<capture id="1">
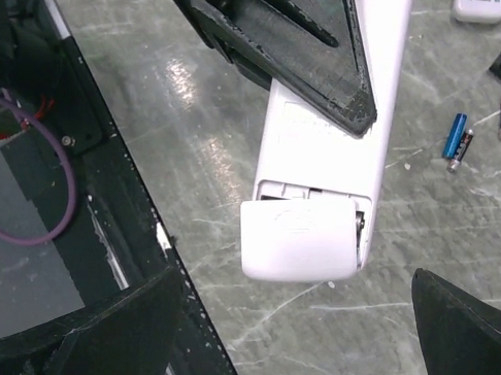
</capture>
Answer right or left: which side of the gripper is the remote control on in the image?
Right

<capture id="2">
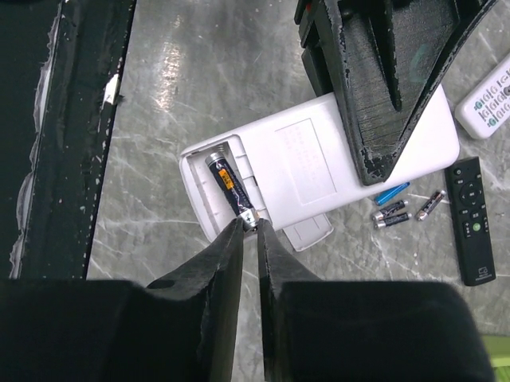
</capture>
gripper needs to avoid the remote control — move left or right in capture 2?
Left

